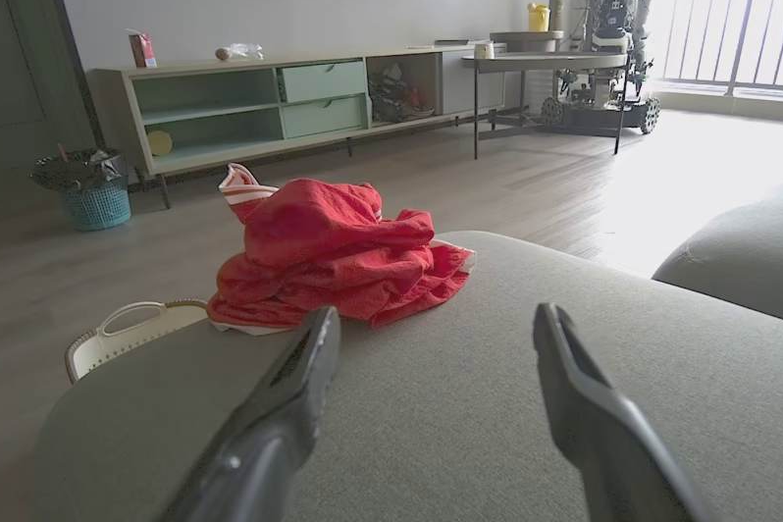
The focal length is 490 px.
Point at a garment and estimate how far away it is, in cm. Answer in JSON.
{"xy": [359, 262], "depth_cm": 38.2}
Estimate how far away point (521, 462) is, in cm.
26.1
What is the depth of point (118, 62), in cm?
187.9
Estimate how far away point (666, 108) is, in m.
3.426
